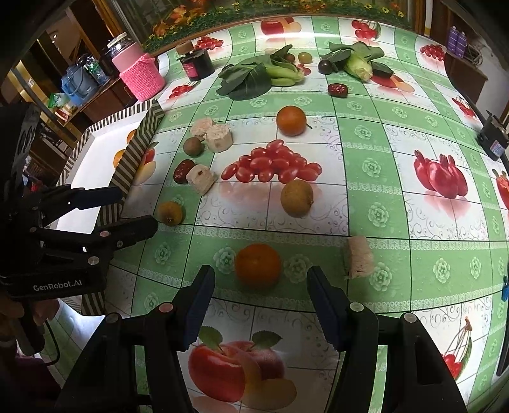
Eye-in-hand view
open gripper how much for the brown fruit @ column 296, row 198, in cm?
around 2.5 cm
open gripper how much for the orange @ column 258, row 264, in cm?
around 3.3 cm
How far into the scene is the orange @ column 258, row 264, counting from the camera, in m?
around 0.124 m
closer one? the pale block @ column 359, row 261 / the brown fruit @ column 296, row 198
the pale block
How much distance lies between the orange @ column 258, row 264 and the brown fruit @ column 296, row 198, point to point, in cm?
around 5.5 cm
